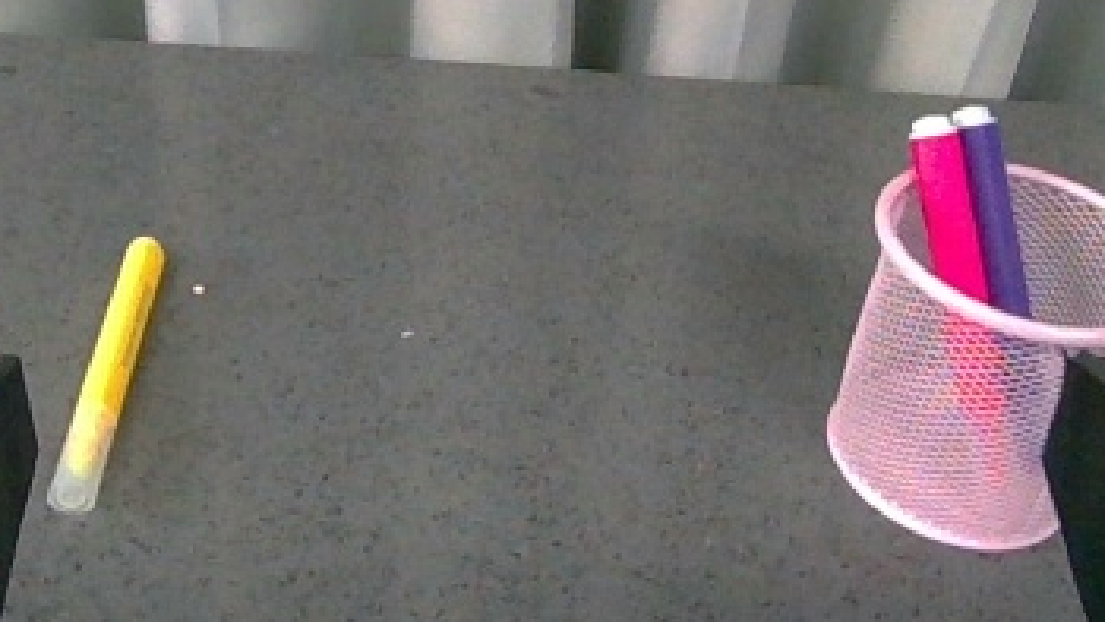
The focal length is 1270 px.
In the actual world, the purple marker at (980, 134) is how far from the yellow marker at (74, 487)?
approx. 11.9 inches

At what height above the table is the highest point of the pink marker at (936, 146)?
approx. 5.1 inches

